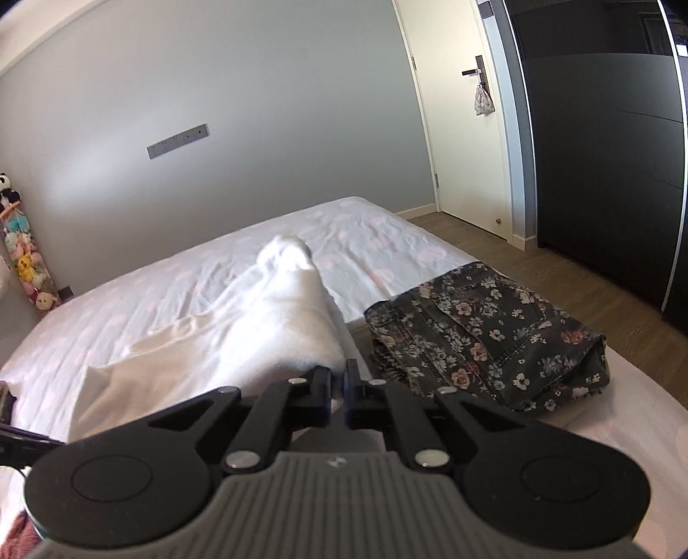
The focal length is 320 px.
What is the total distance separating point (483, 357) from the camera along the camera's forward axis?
30.7 cm

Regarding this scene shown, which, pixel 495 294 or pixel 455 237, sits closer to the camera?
pixel 495 294

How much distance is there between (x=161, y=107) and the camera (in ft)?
5.452

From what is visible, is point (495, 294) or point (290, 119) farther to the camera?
point (290, 119)

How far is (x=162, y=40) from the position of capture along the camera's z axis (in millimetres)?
1436

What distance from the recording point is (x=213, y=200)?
6.631ft

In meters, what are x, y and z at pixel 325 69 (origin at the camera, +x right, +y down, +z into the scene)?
(-0.085, -1.488, 1.807)

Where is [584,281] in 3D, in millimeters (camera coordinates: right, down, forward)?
(1149, -38, 1172)

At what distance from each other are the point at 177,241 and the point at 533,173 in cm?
226.3

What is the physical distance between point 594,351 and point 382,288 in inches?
17.01

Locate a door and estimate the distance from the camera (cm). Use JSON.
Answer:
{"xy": [465, 129], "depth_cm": 163.4}

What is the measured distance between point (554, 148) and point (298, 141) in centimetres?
157.1

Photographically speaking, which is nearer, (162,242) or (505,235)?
(505,235)

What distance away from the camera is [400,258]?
742 mm

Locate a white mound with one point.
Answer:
[258, 340]

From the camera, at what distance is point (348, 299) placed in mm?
648

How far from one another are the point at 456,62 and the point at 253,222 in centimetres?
167.3

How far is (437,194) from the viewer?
2.263 meters

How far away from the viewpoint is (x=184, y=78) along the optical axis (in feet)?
5.306
